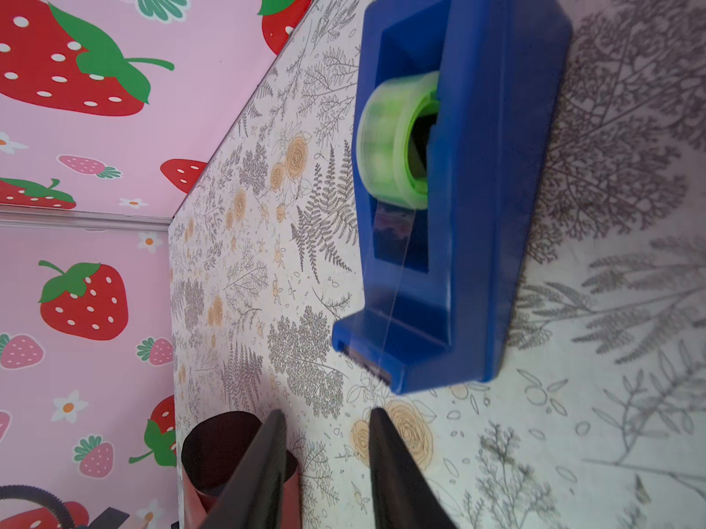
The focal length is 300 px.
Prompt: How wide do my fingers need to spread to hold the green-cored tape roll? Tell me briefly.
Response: Maybe 24 millimeters.

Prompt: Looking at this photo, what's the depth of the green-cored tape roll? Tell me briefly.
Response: Its depth is about 98 millimeters.

